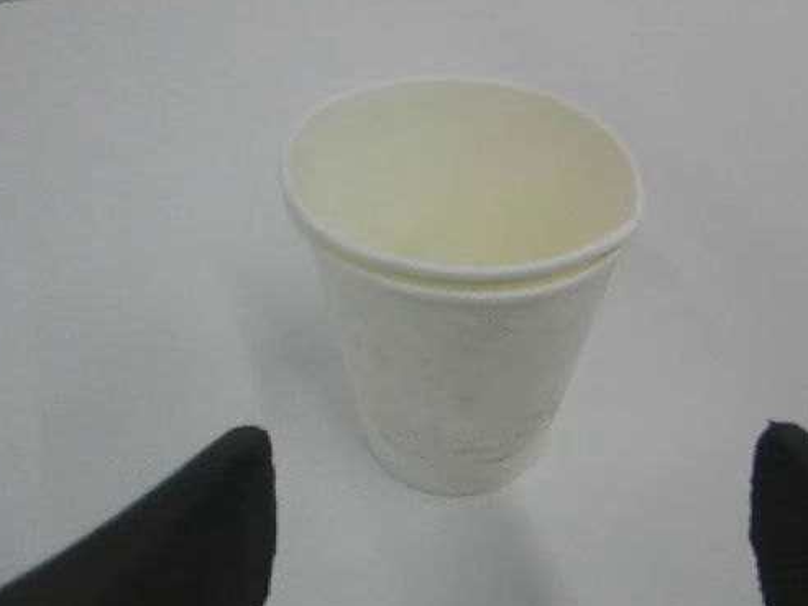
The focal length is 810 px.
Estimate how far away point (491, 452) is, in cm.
19.9
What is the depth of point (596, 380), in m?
0.24
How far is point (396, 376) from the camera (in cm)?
17.7
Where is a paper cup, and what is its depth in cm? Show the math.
Pixel: (468, 209)
Opposite edges: (426, 79), (544, 433)
Size in pixels = √((544 − 426)² + (433 − 79)²) = 373 px
True size ≈ 9.3 cm
Depth = focal length × true size ÷ size in pixels = 810 × 9.3 ÷ 373 = 20.2 cm
